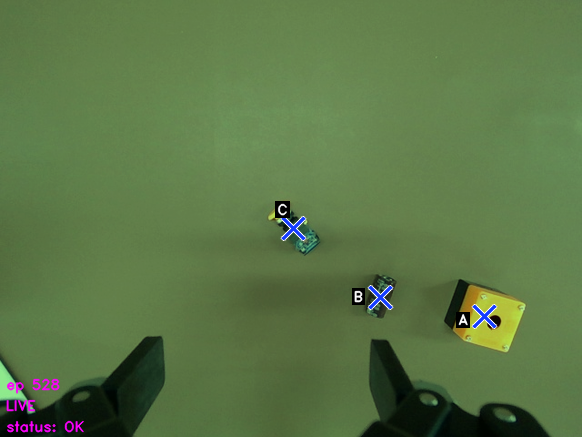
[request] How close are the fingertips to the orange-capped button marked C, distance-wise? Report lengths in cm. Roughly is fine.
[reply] The fingertips are 36 cm from the orange-capped button marked C.
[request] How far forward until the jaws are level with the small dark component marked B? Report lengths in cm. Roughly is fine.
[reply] 36 cm in the pointing direction.
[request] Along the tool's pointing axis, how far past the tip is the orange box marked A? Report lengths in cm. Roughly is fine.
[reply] 32 cm along the approach axis.
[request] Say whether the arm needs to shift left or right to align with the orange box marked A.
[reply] Going by the photo, right.
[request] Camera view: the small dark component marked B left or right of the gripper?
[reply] For the small dark component marked B, it's right.
